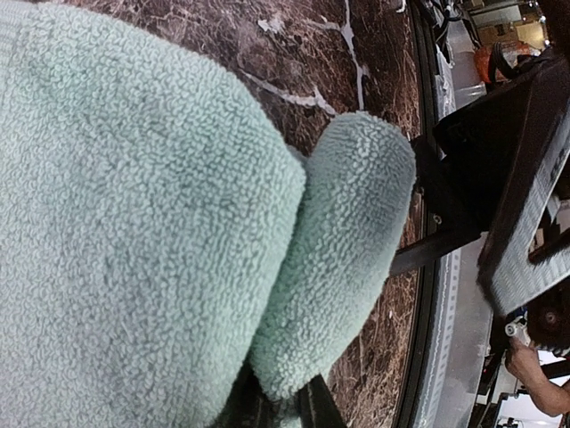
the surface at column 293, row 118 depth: 13.0 centimeters
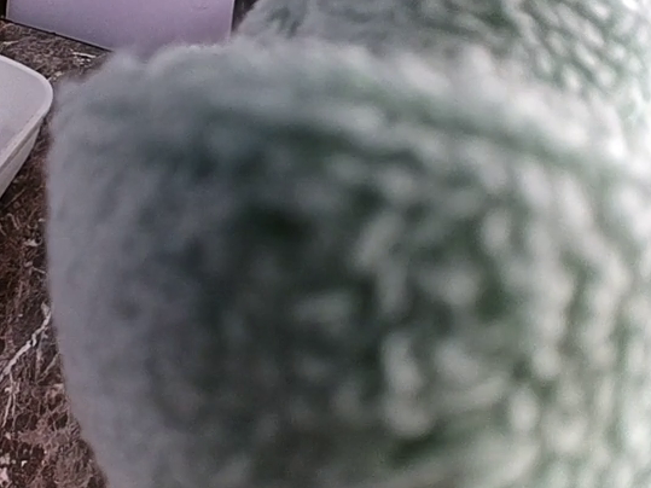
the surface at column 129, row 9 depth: 59.0 centimeters
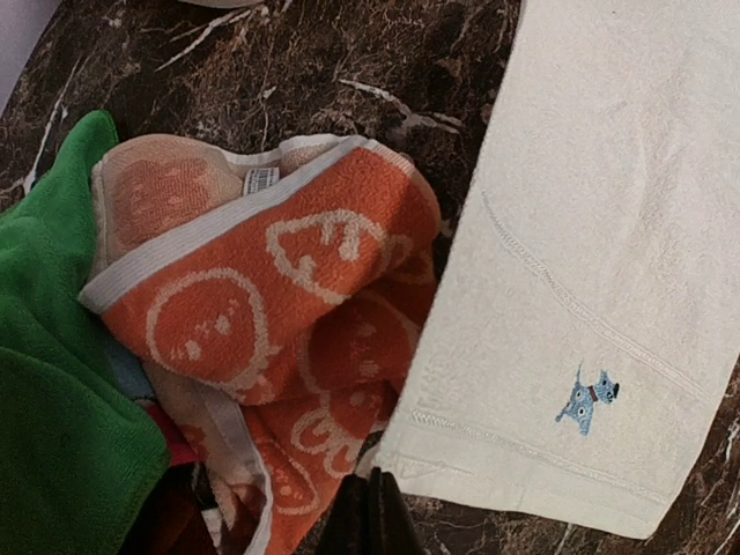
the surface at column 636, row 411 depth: 17.8 centimeters
